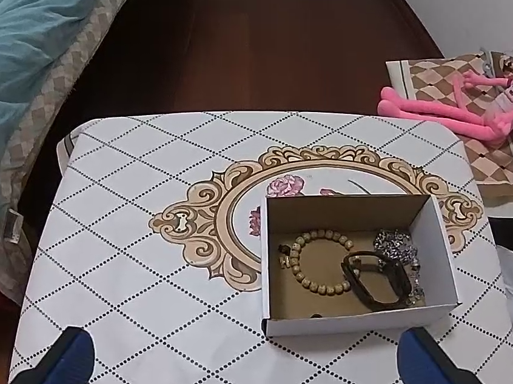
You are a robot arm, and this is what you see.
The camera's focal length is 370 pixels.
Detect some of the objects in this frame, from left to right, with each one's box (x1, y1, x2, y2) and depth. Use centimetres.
white cardboard box: [261, 194, 460, 337]; 36.8 cm
wooden bead bracelet: [286, 230, 354, 296]; 39.4 cm
silver jewelry: [373, 229, 424, 303]; 39.3 cm

